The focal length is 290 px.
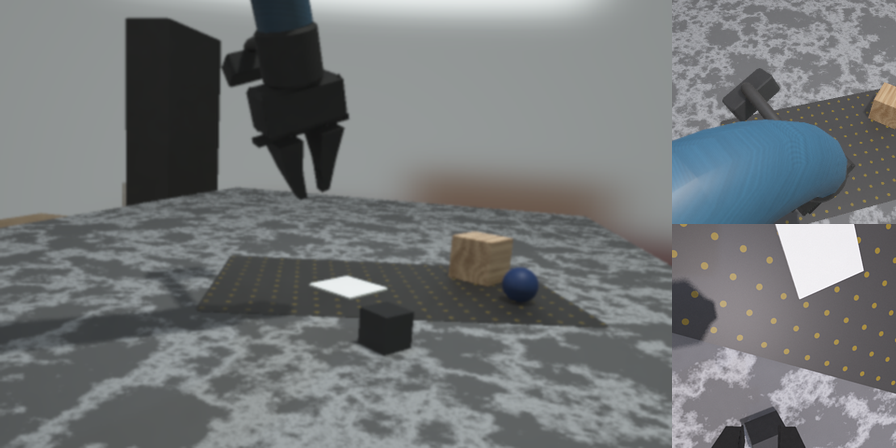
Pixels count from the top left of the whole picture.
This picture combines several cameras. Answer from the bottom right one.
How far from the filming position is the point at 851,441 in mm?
327

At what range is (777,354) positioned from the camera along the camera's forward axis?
0.26 meters

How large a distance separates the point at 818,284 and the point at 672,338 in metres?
0.13

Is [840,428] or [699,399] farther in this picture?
[840,428]

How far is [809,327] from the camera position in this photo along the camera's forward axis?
10.33 inches

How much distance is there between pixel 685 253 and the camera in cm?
20.9

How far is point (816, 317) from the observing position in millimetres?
261

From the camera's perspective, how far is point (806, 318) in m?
0.26

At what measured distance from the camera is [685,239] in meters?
0.21

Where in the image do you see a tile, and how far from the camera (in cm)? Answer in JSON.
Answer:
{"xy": [819, 254], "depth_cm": 24.1}

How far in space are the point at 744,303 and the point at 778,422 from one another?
0.11 metres

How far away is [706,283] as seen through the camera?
0.22 metres

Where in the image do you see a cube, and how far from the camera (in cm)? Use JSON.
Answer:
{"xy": [764, 430], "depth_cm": 25.6}

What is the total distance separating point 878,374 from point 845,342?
60 mm

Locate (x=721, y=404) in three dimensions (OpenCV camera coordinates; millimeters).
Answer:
(-56, 61, 257)

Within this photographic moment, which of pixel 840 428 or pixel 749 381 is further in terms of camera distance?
pixel 840 428

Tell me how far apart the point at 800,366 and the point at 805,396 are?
0.03m

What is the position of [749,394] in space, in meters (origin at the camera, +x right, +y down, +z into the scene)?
(-0.032, 0.053, 0.264)
